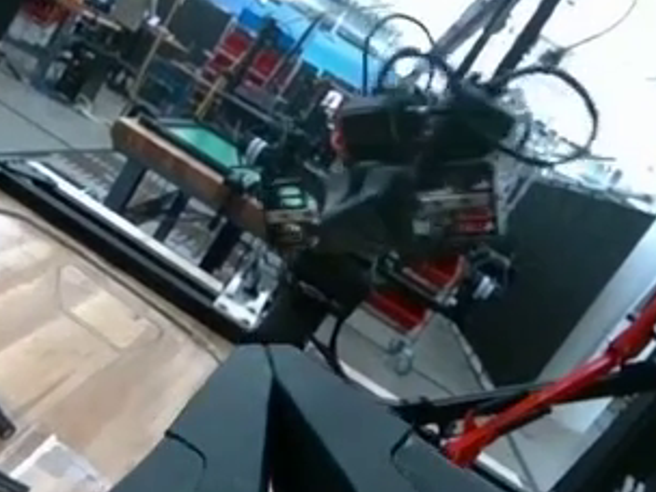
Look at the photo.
Query: Which is further off, the spot at [197, 357] or the spot at [654, 91]?
Result: spot at [654, 91]
Query: Which is further off, the spot at [613, 193] or the spot at [91, 404]?
Result: spot at [613, 193]
Query: Which is further off, the spot at [540, 270] or the spot at [39, 395]?
Result: spot at [540, 270]
Query: Work out how far the spot at [540, 270] is from the spot at [91, 404]. Use inches. Just the number.
Result: 197.3
Query: Looking at this photo, what's the depth of the spot at [42, 255]? Use inches. Just the number.
Result: 25.6
Query: What's the distance between the spot at [654, 91] and the spot at [42, 255]? Use inches. Just the number.
Result: 201.0
Query: Estimate the distance that separates the spot at [613, 193] and the spot at [39, 395]. Use inches. Just the number.
Result: 202.8
